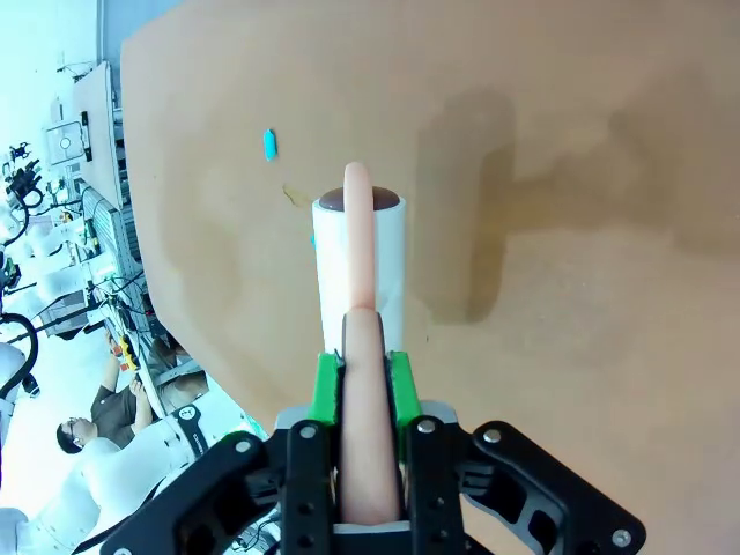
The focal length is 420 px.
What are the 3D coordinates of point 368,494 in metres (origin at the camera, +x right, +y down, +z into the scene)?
(-0.001, 0.053, 0.098)

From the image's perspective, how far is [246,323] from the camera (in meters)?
0.497

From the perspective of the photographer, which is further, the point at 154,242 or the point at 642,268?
the point at 154,242

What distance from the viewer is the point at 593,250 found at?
0.189 meters

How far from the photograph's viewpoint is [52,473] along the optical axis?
281.5cm

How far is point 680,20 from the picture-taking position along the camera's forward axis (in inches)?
4.63

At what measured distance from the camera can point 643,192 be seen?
161 mm

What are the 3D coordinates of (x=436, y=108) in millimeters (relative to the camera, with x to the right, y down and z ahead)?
(38, -103, 228)

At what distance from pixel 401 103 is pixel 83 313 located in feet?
8.501

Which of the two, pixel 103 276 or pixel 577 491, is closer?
pixel 577 491

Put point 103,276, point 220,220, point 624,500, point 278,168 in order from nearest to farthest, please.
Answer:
point 624,500
point 278,168
point 220,220
point 103,276

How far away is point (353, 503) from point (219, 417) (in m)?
0.818

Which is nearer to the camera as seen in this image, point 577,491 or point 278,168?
point 577,491

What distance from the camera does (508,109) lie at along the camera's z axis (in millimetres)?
197

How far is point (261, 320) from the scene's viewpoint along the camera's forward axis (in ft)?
1.530

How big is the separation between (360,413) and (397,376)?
0.021 metres

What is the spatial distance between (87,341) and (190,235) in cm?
419.6

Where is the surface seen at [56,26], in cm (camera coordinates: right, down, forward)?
(-336.3, -276.9, 288.6)

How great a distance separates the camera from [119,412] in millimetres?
2200

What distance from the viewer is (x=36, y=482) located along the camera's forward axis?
267.8 cm

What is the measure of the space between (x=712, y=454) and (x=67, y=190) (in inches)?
128.38

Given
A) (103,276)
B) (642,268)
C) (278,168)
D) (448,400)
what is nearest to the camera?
(642,268)

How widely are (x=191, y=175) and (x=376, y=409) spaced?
478 millimetres
